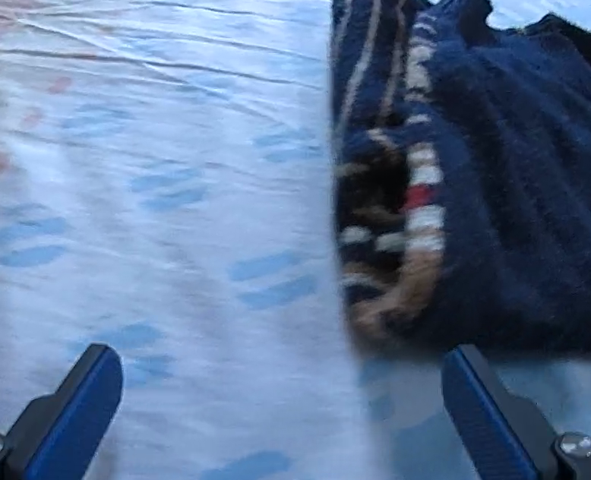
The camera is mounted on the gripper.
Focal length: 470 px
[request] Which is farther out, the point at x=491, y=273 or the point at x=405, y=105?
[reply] the point at x=405, y=105
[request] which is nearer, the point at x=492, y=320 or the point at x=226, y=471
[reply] the point at x=226, y=471
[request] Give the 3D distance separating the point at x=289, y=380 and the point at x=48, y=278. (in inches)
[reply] 3.2 inches
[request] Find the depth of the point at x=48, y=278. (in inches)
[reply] 5.1 inches
